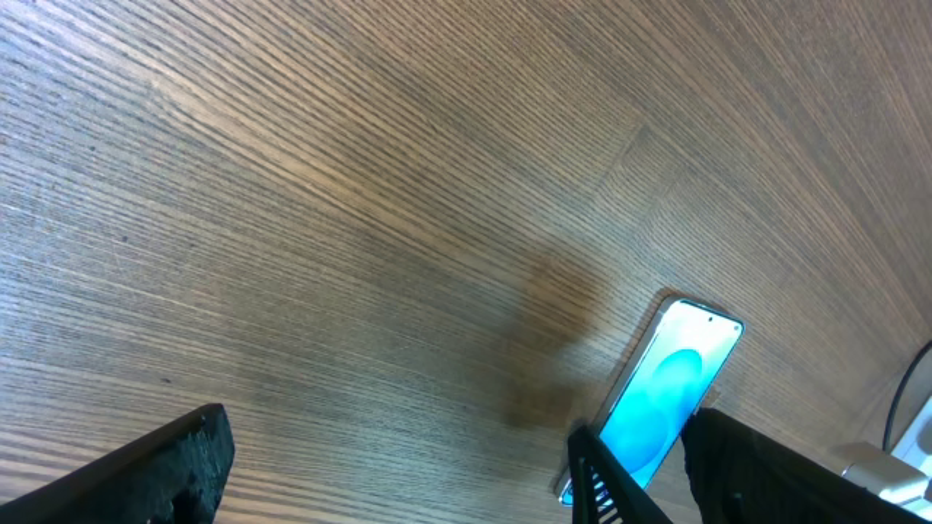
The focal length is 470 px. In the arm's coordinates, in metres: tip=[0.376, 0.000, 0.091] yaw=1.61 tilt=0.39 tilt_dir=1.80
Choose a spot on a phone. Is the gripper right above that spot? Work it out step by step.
Phone: pixel (690, 339)
Going straight down, the gripper lands at: (363, 255)
Offset right in the picture ≈ 0.185 m
Offset up in the picture ≈ -0.077 m
Picture right, in the arm's axes = (cos(yaw), sin(yaw)) = (cos(1.61), sin(1.61)) = (-0.039, 0.999)
Picture up, in the arm's axes = (-sin(yaw), cos(yaw)) = (-0.999, -0.039)
Move = offset right * picture right + offset up * picture up = 0.185 * (-0.039, 0.999) + (-0.077) * (-0.999, -0.039) = (0.070, 0.188) m
Goal = tip + move = (0.376, 0.000) + (0.070, 0.188) = (0.446, 0.188) m
Distance to move = sqrt(0.070^2 + 0.188^2) = 0.201 m
Lined up (within 0.02 m)? 0.201 >= 0.02, so no
